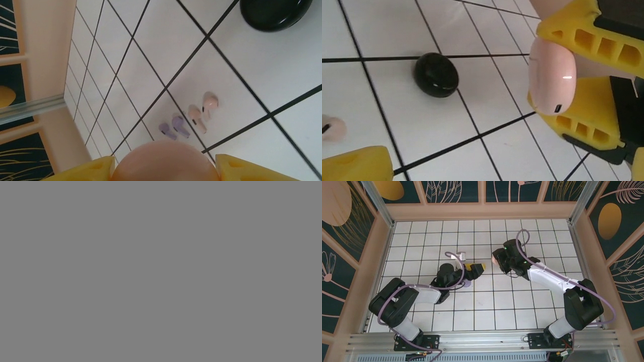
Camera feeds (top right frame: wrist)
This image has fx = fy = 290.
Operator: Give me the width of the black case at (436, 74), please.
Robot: 4.8 centimeters.
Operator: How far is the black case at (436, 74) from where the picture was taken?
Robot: 27.9 centimeters.
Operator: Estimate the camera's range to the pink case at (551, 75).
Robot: 15.1 centimeters.
